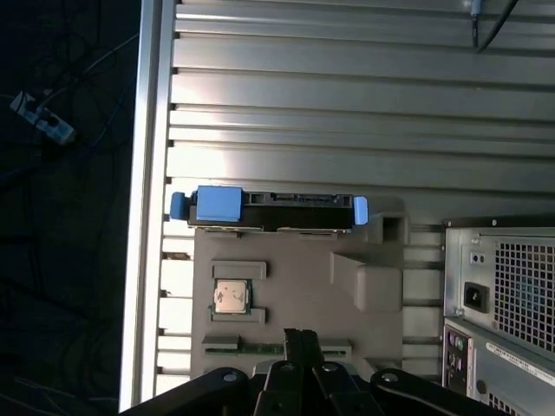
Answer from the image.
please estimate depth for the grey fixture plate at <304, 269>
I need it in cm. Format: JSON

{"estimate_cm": 35.4}

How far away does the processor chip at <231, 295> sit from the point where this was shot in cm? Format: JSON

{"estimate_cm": 34.2}

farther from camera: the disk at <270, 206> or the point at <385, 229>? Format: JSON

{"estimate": "point at <385, 229>"}

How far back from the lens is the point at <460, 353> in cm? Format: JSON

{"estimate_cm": 32.0}

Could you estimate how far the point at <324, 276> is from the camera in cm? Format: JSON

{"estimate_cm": 35.5}

